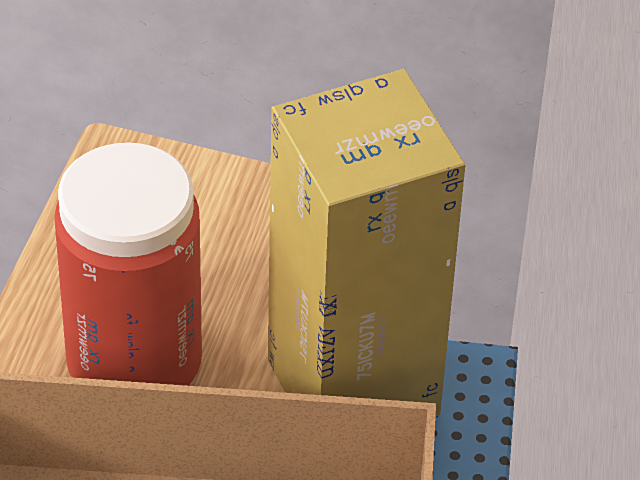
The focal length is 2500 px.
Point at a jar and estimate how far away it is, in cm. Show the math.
Pixel: (130, 266)
Endpoints: (126, 143), (130, 381)
Size in pixels = √((130 - 126)² + (381 - 143)²) = 238 px
Actual size ≈ 12.7 cm
Distance from the camera = focal length · actual size / size in pixels = 2500 · 12.7 / 238 = 133.4 cm
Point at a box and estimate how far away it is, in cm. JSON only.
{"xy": [362, 242], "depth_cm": 118.2}
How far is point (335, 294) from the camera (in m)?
1.203
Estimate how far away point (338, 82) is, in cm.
167.5
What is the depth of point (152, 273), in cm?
123.1
